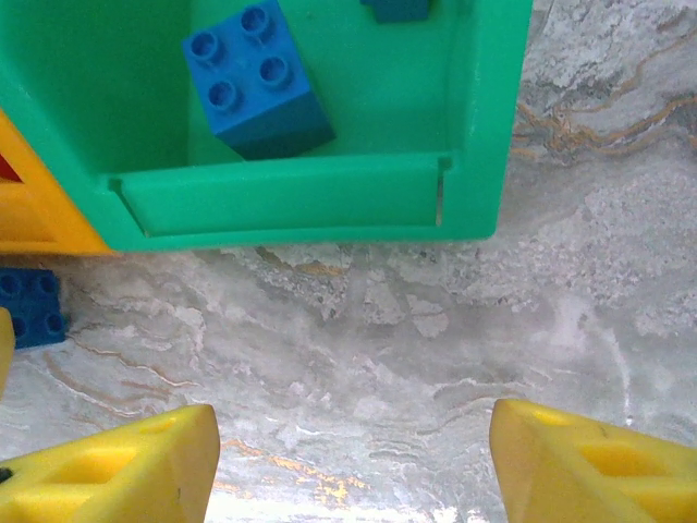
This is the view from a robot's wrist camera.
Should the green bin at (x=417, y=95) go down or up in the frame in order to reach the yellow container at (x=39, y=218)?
down
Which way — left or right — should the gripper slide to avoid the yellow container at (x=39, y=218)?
right
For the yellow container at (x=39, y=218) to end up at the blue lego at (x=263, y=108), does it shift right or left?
right
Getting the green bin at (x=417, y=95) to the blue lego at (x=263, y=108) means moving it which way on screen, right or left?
left
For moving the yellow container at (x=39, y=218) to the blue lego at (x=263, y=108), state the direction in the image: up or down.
up
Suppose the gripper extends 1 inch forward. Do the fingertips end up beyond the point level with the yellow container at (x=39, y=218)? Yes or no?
no
